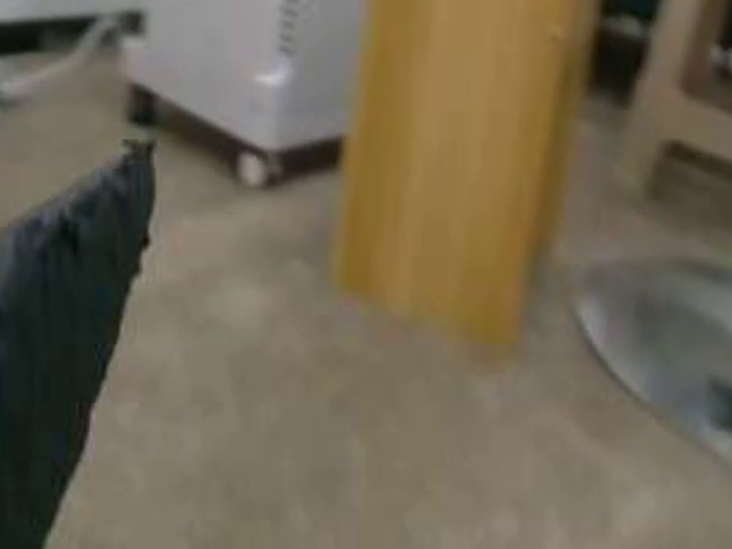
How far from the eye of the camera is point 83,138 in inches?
55.81

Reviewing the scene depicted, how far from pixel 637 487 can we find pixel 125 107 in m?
1.018

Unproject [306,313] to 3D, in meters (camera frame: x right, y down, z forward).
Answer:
(-0.071, 0.034, 1.112)

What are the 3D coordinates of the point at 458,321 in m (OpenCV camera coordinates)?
(0.117, 0.043, 1.118)

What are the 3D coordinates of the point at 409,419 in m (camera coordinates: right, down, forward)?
(0.048, 0.116, 0.967)

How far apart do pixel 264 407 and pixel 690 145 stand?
4.325 feet

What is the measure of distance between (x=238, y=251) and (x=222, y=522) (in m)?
0.452

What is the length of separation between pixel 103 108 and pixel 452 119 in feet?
2.388

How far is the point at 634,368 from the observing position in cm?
112.4

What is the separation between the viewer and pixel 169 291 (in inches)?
43.14

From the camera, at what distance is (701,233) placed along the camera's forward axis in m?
1.680

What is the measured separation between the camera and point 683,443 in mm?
1019

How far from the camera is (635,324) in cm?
122.2

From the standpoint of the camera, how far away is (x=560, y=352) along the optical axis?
1.147m

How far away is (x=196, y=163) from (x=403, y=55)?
1.568ft

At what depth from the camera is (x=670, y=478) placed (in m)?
0.960

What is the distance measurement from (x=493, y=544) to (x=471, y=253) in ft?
1.099

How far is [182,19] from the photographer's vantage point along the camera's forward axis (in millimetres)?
1468
